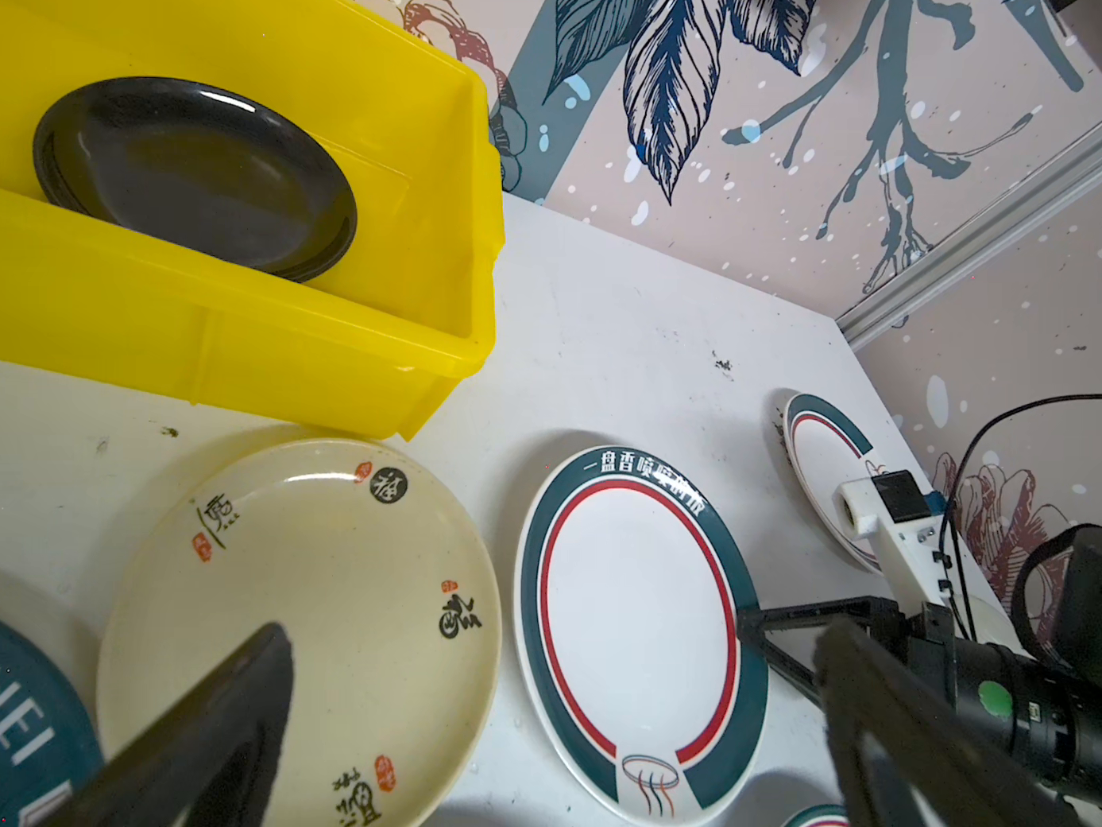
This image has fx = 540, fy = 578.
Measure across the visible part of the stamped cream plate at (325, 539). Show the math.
Actual size ≈ 15.2 cm
Opposite edges: (138, 552), (489, 709)
Apparent size = sqrt((489 - 138)^2 + (709 - 552)^2) = 385 px
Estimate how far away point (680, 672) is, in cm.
31.5
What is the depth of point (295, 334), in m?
0.215
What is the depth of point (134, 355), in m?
0.217
